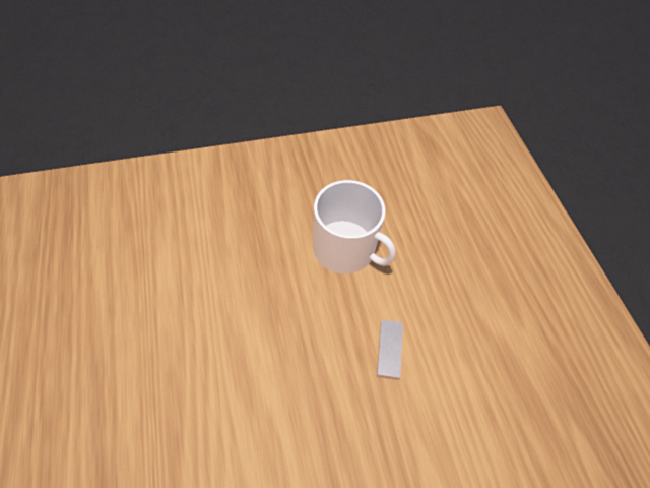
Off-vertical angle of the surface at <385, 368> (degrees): 90
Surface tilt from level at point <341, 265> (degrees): 90
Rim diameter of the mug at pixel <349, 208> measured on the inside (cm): 8.6
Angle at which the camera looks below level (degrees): 58
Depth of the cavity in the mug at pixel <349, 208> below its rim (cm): 9.3
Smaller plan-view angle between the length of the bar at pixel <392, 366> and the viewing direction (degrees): 3
